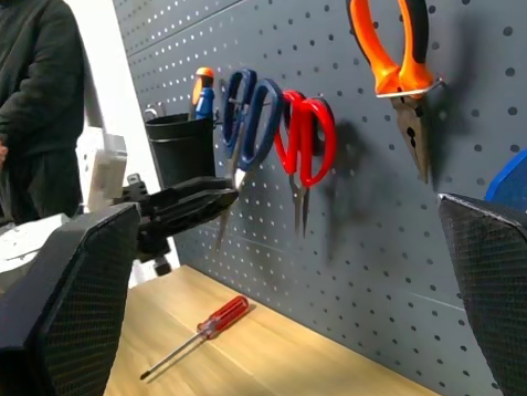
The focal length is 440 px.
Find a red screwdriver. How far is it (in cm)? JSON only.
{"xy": [235, 309], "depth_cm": 58.5}
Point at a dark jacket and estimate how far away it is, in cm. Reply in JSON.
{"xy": [17, 54], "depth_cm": 118.6}
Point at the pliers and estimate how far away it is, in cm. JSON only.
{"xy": [404, 84], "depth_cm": 28.1}
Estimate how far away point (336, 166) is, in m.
0.411
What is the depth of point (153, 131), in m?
0.474
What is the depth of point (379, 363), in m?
0.450
